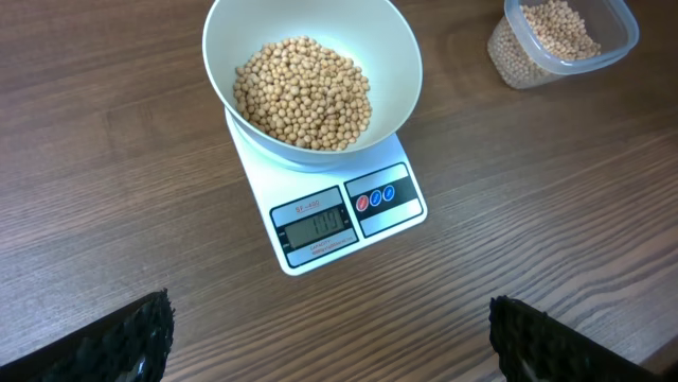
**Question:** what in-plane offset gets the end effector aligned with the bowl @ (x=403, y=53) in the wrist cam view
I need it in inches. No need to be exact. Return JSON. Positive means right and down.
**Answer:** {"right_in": 2, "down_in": -2}

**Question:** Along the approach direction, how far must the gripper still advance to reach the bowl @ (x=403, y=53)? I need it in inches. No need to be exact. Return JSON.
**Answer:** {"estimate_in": 10}

